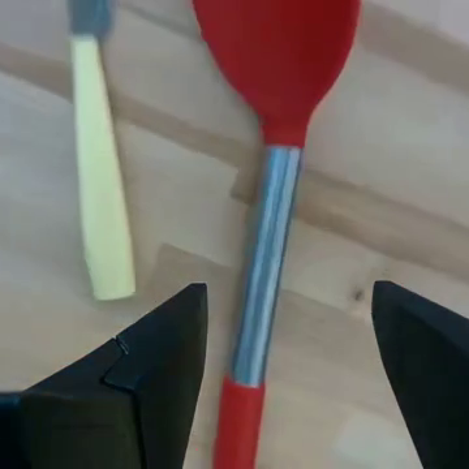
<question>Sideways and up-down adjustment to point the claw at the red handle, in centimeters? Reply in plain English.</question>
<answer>Needs 1.9 cm left and 8.2 cm down to point at the red handle.</answer>
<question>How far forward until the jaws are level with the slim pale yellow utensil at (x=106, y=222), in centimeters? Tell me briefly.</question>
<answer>About 8.2 cm along the axis.</answer>
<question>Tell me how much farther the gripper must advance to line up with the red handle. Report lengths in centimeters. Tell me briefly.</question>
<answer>Around 5.8 cm forward.</answer>
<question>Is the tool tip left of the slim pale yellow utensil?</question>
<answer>No</answer>
